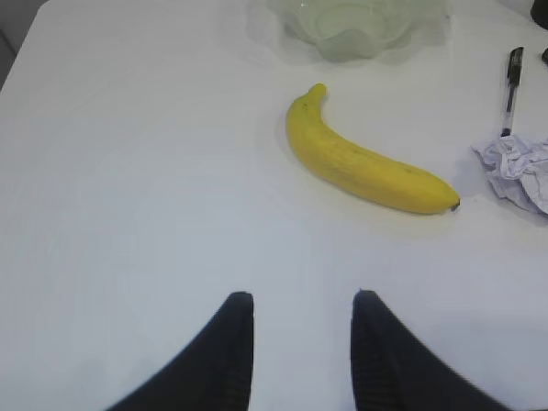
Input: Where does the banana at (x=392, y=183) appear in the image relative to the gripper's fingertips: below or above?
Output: Above.
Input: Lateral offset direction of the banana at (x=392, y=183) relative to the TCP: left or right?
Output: right
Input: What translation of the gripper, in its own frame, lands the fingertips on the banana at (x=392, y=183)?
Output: Right: 7.9 centimeters, down: 4.8 centimeters, forward: 26.5 centimeters.
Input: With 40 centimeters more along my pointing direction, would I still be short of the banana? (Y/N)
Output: N.
